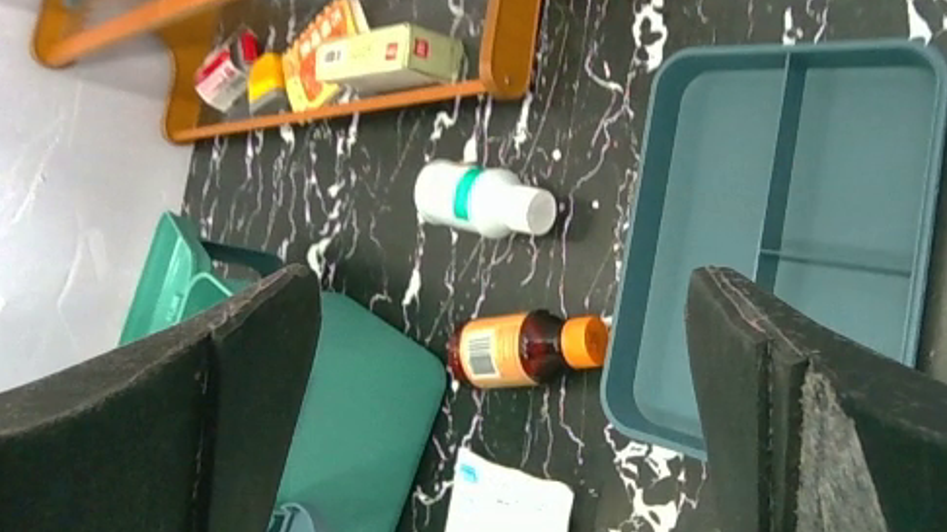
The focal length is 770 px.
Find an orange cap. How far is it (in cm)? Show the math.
Location: (583, 340)
Endpoints: (584, 316), (584, 367)
Size in the image = 367 - 316 = 51 px
Actual size ≈ 2.8 cm
Distance = focal length · actual size / size in the image = 770 · 2.8 / 51 = 42.3 cm
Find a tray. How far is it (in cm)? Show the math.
Location: (790, 156)
Endpoints: (632, 227), (926, 265)
Size in the image = √((926 - 632)² + (265 - 227)²) = 296 px
Actual size ≈ 15.6 cm
Distance = focal length · actual size / size in the image = 770 · 15.6 / 296 = 40.6 cm
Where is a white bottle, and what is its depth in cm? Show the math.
Location: (488, 203)
Endpoints: (480, 233), (490, 170)
Size in the image = √((490 - 480)² + (233 - 170)²) = 64 px
Actual size ≈ 4.1 cm
Distance = focal length · actual size / size in the image = 770 · 4.1 / 64 = 49.3 cm
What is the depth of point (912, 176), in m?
0.369
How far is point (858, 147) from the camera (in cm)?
38.7
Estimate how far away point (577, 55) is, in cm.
51.7
